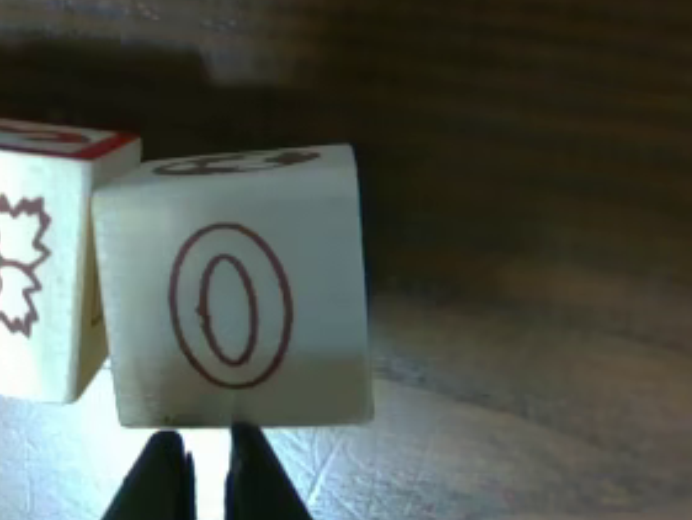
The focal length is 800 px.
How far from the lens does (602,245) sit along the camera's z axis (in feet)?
0.394

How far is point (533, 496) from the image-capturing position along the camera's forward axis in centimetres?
12.9

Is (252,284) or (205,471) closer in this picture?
(252,284)

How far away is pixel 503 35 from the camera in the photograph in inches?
4.43

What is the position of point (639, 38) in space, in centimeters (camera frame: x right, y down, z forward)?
(3.8, -3.0, 11.3)

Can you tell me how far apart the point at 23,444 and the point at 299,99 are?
0.235ft

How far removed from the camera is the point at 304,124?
115mm

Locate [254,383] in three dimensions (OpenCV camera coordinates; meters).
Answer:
(-0.010, 0.014, 0.090)

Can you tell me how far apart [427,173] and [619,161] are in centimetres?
2.6

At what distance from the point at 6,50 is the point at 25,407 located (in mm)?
57

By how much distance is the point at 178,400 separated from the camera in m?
0.090

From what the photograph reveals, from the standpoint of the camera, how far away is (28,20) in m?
0.110

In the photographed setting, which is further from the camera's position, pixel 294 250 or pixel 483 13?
pixel 483 13

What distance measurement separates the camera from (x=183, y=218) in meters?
0.086

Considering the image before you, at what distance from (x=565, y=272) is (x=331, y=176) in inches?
1.91

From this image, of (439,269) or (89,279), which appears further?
(439,269)

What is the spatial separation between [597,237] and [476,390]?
2.8cm

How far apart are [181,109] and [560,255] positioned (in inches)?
2.27

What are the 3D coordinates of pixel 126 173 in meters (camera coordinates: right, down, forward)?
(-0.028, -0.011, 0.099)

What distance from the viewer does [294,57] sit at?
0.369ft

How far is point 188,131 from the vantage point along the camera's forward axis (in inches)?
4.51
